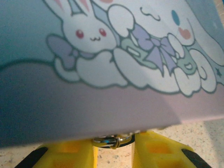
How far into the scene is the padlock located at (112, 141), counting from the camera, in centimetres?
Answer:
7.2
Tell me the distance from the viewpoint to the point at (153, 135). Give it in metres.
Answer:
0.076
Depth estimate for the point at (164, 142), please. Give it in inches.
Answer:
2.7
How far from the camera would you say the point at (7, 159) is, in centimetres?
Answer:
8.2
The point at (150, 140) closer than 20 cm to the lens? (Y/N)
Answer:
Y
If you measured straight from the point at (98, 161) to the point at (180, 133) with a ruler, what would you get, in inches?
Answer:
4.6
